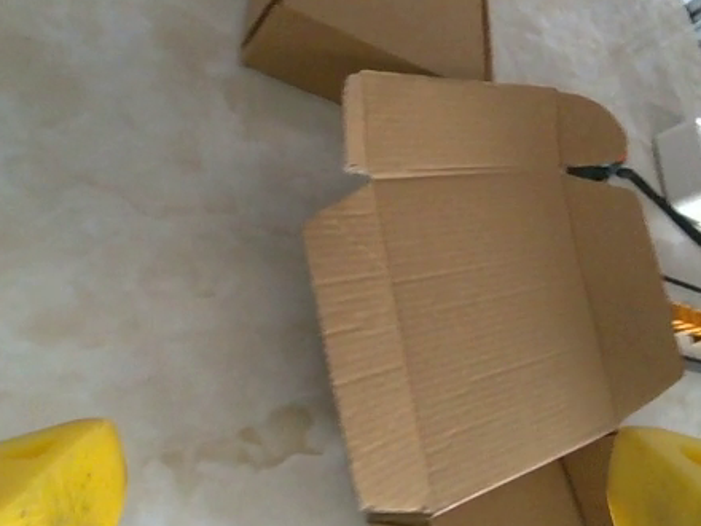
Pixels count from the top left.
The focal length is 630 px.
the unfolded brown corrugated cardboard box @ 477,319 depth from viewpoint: 31.0 centimetres
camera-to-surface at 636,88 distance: 59.6 centimetres
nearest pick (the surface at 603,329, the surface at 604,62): The surface at 603,329
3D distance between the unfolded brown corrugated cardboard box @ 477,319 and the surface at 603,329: 9.8 centimetres
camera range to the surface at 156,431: 27.7 centimetres
